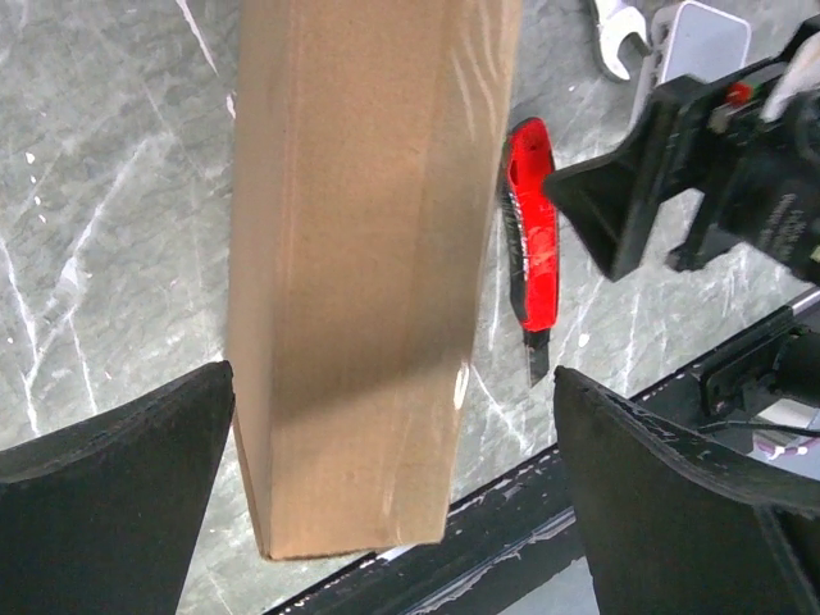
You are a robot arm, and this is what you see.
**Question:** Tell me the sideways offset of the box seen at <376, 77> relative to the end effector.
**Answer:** left by 0.4 centimeters

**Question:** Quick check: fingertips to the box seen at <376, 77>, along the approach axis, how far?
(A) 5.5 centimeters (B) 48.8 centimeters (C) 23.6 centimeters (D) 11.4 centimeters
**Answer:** (A) 5.5 centimeters

